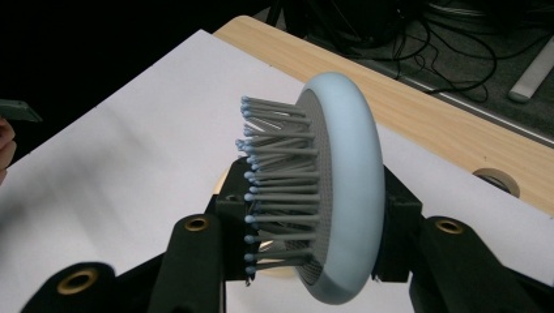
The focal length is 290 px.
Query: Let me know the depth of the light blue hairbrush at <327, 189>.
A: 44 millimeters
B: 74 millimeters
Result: B
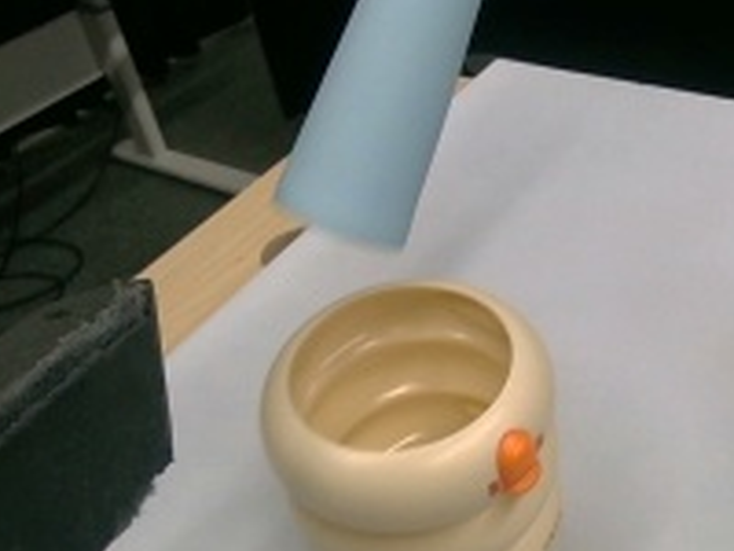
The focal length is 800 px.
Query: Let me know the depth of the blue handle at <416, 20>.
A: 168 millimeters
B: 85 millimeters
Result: A
